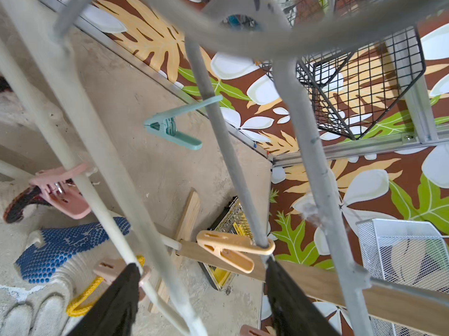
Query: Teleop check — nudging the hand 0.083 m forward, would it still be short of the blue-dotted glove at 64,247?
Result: yep
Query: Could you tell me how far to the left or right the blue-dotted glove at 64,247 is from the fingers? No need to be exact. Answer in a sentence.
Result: The lateral offset of the blue-dotted glove at 64,247 from the gripper fingertips is 0.19 m to the left.
